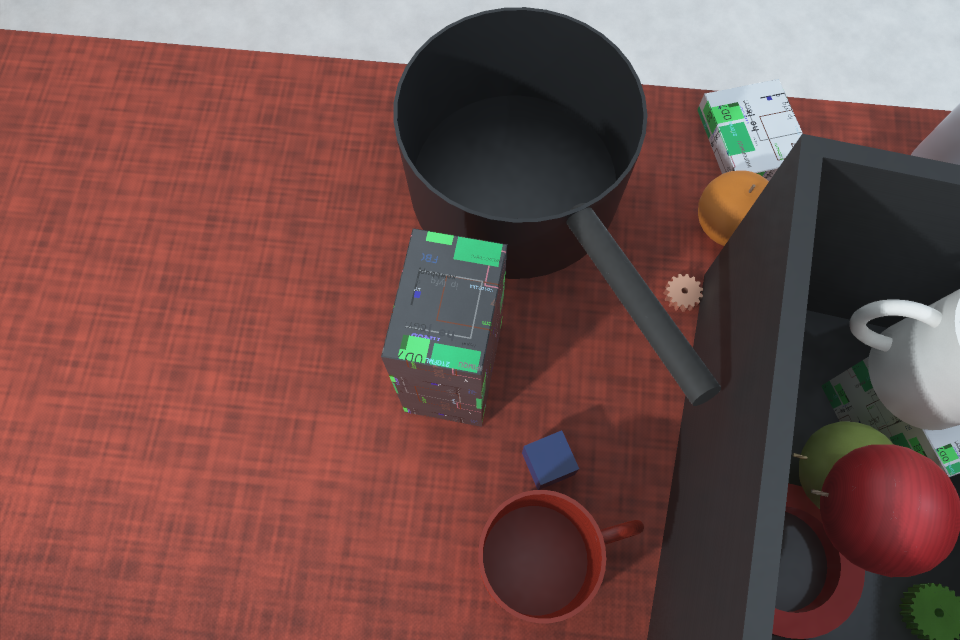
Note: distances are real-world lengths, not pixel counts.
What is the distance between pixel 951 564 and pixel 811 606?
12.1cm

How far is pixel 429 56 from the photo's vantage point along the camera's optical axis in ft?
2.078

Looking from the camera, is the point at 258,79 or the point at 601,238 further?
the point at 258,79

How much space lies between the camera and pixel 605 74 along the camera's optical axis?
65.0cm

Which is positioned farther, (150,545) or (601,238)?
(150,545)

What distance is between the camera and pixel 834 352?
0.646 m

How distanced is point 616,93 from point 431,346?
0.306 meters

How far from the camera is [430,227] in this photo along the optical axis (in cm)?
65.4

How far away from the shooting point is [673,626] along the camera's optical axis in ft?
1.658

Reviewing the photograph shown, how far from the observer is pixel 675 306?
2.169 ft

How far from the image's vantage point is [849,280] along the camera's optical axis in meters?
0.594

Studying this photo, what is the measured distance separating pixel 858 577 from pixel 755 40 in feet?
4.276

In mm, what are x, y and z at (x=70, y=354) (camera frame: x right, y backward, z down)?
(-351, -652, 30)

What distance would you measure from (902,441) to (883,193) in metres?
0.189

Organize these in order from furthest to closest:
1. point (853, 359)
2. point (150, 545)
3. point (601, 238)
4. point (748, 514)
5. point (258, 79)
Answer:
point (258, 79) > point (853, 359) > point (150, 545) > point (601, 238) > point (748, 514)

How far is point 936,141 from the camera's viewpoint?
66.6 centimetres

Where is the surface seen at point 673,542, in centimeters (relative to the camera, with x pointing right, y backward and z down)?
(14.3, -56.0, 16.4)

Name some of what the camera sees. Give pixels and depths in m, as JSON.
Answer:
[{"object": "pot", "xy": [534, 153], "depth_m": 0.713}]
